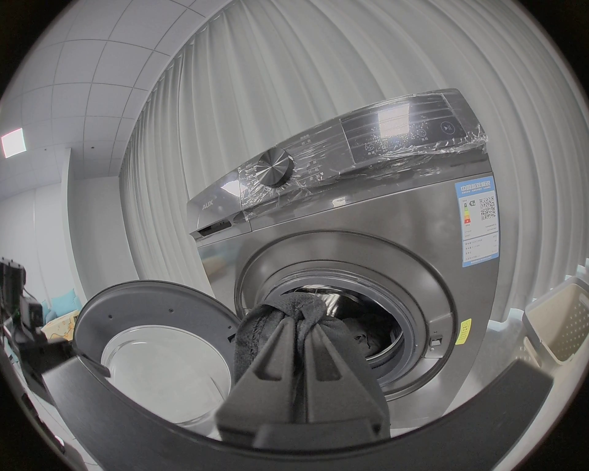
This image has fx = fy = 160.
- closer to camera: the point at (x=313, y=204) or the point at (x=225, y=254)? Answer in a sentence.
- The point at (x=313, y=204) is nearer the lens.
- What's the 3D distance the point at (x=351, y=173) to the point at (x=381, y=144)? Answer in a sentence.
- That's roughly 2.1 inches.
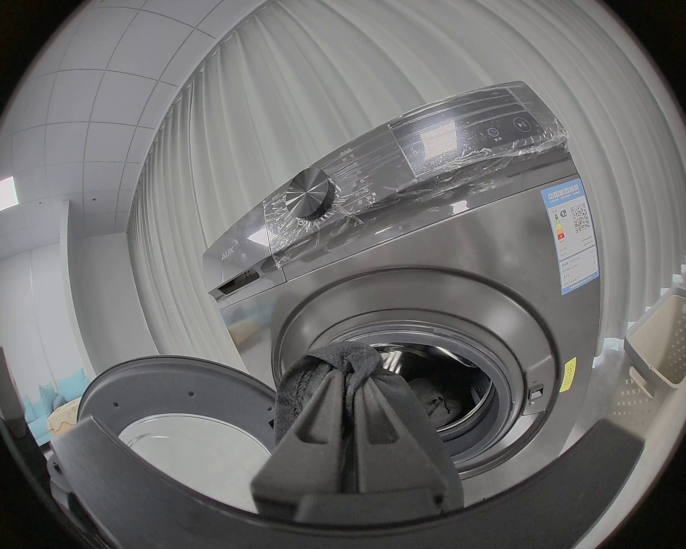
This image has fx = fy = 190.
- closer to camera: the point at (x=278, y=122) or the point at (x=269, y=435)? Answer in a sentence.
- The point at (x=269, y=435) is nearer the lens.
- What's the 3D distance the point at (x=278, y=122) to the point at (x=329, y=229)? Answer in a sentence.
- That's roughly 34.2 inches.
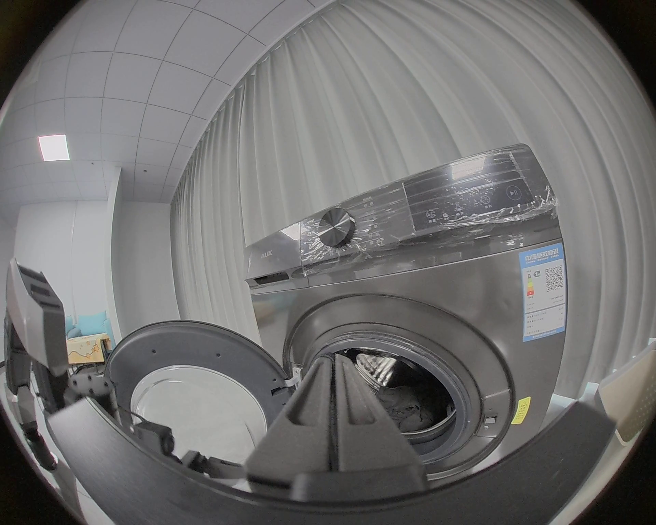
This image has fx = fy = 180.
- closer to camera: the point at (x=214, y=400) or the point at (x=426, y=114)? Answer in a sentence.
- The point at (x=214, y=400) is nearer the lens.
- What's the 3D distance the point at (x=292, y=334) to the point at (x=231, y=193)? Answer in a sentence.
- That's roughly 51.2 inches.
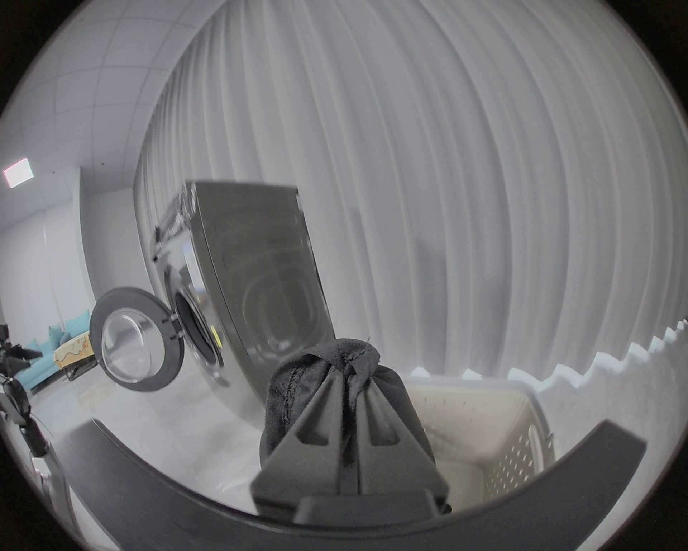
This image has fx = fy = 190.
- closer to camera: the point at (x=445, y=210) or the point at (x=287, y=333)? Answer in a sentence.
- The point at (x=445, y=210) is nearer the lens.
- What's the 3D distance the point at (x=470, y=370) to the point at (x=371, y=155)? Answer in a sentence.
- That's roughly 31.4 inches.
